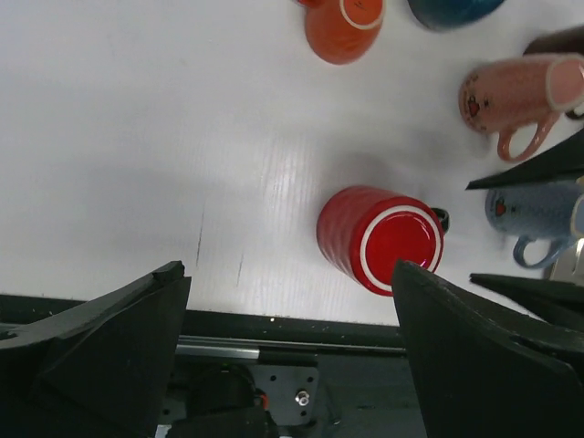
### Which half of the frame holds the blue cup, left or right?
Right

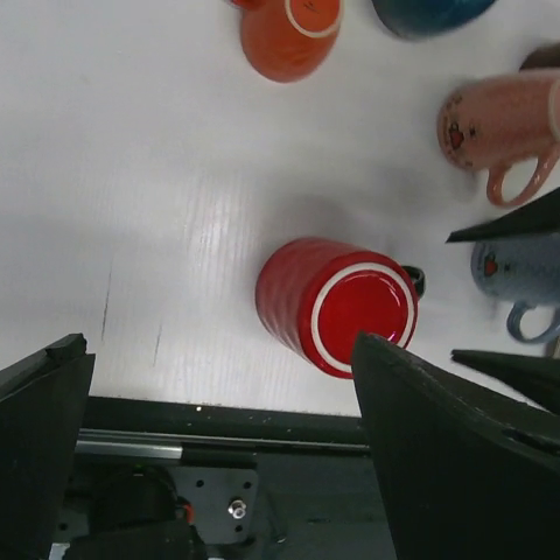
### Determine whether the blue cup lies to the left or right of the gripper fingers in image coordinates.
Right

